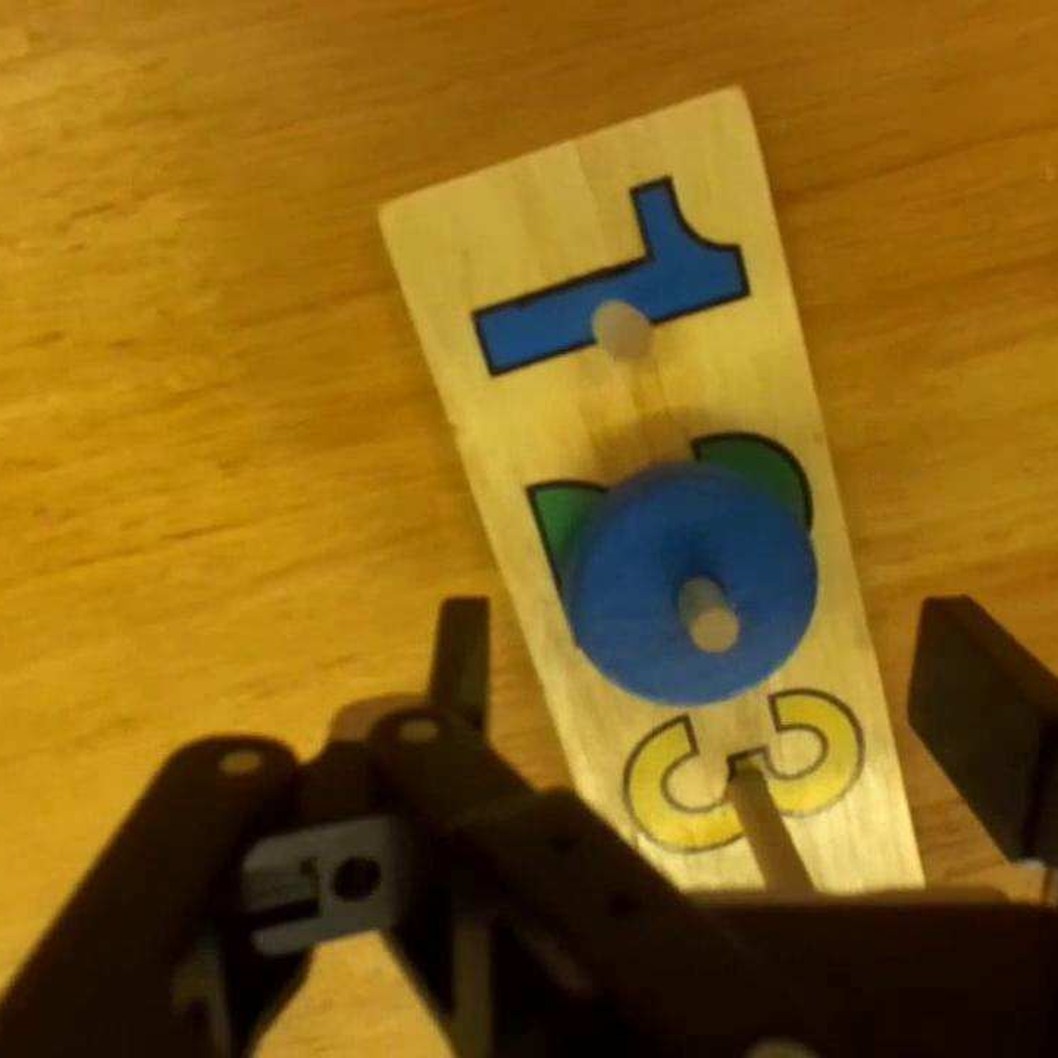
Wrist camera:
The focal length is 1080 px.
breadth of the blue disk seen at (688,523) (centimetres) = 4
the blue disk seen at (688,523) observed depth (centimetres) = 16
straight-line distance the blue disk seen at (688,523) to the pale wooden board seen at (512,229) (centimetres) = 5
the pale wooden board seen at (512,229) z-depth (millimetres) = 157
